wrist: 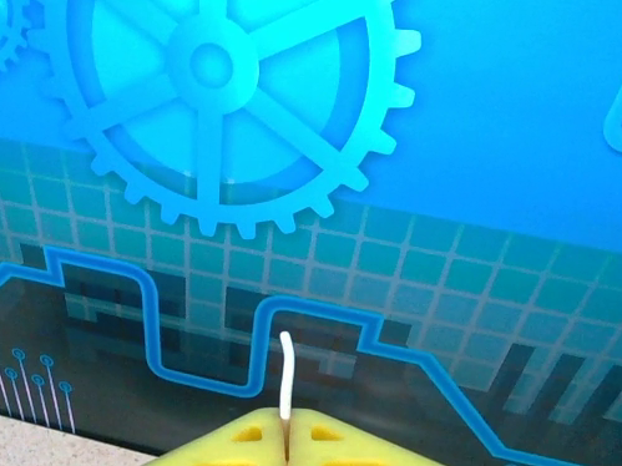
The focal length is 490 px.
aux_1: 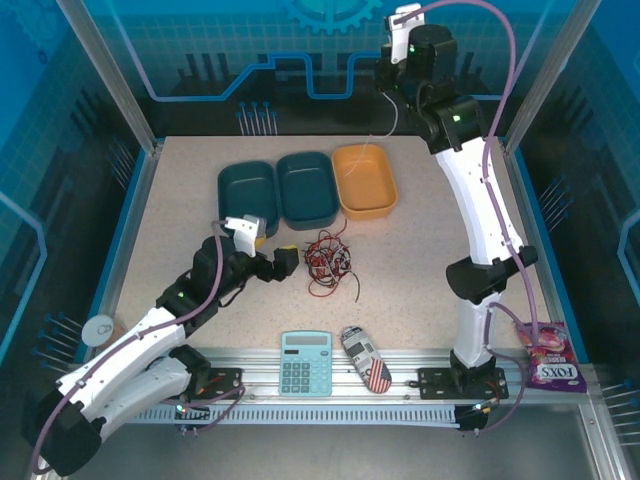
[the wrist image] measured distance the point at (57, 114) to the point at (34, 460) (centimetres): 44
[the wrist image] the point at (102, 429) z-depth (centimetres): 60
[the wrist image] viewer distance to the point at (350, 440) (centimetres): 8
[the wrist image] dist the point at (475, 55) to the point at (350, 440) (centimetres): 31
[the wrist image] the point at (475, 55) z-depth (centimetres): 33
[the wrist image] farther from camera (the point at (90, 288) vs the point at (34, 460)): point at (34, 460)
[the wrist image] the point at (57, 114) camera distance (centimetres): 39
